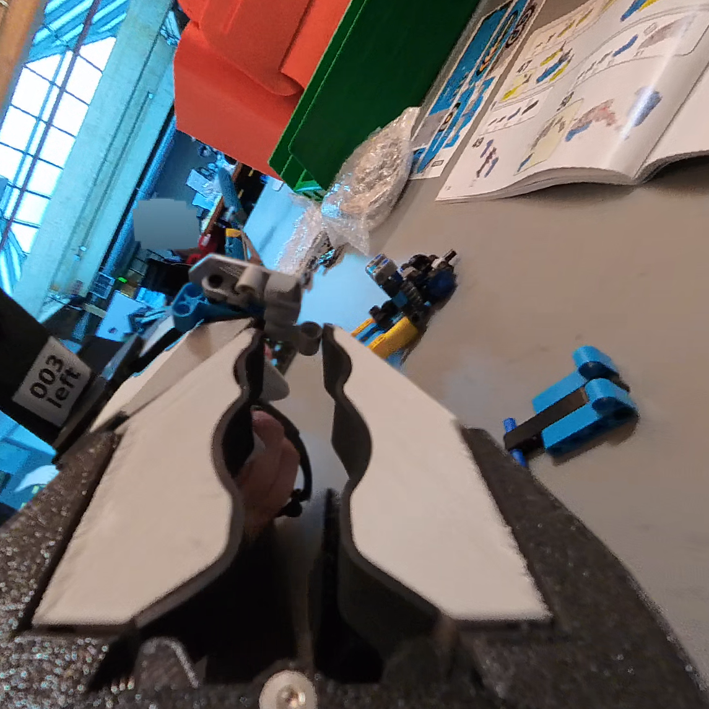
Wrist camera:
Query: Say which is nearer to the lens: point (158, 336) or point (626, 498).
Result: point (626, 498)
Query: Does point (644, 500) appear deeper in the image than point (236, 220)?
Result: No.
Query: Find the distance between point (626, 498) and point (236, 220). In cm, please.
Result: 165.1
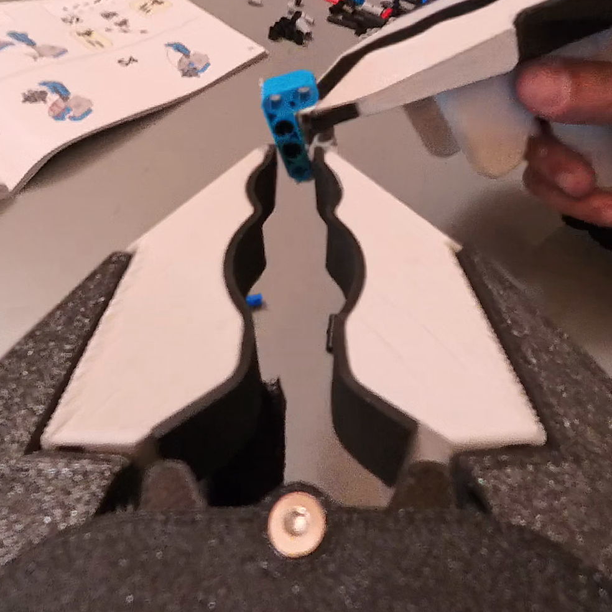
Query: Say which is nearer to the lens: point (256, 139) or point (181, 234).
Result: point (181, 234)
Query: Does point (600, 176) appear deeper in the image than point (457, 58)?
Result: Yes.
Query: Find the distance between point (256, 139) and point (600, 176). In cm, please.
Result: 17.1
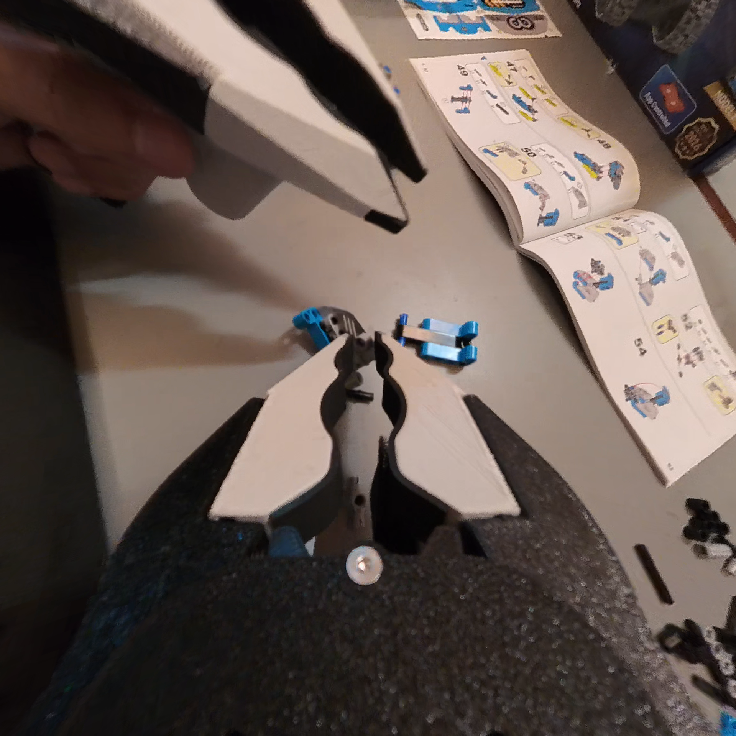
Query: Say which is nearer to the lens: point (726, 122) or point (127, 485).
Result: point (127, 485)
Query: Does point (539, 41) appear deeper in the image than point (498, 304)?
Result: Yes.
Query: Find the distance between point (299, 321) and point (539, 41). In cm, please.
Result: 38.8
